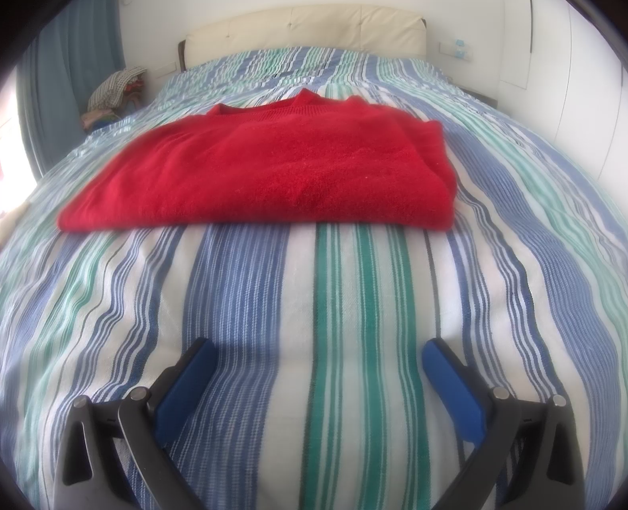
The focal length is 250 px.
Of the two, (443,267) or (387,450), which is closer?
(387,450)

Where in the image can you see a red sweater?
(271,172)

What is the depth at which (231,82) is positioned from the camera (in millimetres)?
921

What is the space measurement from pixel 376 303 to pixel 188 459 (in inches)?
4.00

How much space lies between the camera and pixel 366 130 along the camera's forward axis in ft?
0.58

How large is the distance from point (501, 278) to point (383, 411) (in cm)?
8.8

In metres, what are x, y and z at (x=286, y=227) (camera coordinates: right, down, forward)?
(-0.015, -0.015, 0.134)

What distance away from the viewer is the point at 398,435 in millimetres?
66

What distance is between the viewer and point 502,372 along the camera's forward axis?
0.07m

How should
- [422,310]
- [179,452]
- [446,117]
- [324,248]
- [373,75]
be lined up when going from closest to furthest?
[179,452] < [422,310] < [324,248] < [446,117] < [373,75]

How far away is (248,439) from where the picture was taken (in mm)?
65

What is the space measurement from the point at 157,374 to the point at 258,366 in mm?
47

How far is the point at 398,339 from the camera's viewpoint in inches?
3.64

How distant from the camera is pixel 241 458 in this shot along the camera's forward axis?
6.0 centimetres

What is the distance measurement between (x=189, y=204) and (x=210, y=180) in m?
0.02

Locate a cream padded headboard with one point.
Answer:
(307, 28)

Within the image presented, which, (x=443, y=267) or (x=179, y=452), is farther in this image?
(x=443, y=267)

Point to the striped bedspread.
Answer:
(314,307)

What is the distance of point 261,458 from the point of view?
0.198 ft

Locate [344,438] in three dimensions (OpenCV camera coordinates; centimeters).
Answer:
(1.0, 6.2, 6.6)
